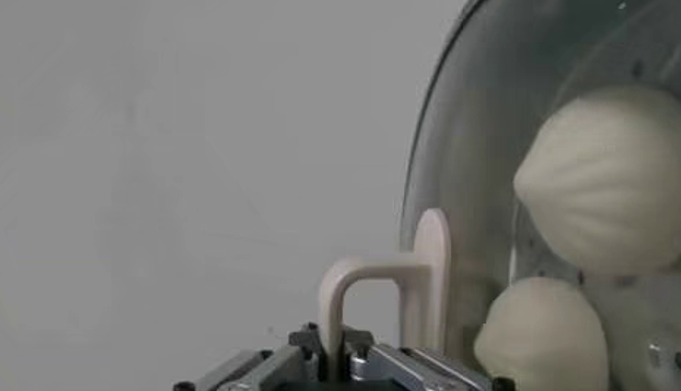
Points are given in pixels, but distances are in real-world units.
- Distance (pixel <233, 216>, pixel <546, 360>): 12.7 inches
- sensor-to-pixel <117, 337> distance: 18.2 inches
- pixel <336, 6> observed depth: 19.1 inches
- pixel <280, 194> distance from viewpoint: 18.9 inches
